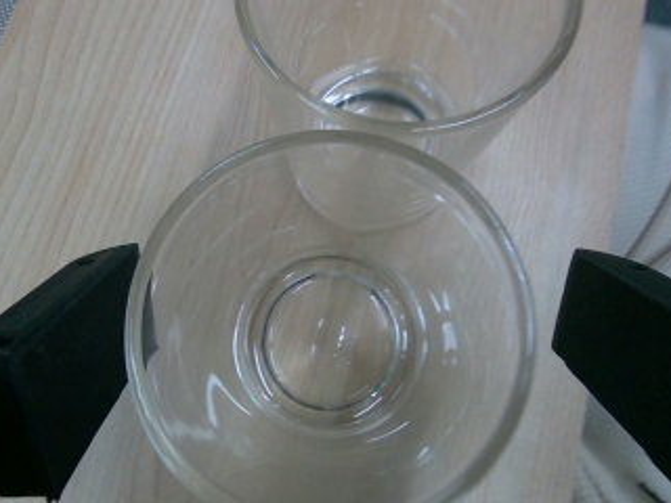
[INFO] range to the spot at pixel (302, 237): 16.1 cm
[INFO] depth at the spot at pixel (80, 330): 7.0 cm
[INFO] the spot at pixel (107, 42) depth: 19.1 cm
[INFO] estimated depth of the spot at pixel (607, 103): 18.3 cm
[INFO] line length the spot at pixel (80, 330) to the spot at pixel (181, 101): 13.9 cm
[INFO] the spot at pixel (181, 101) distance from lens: 18.5 cm
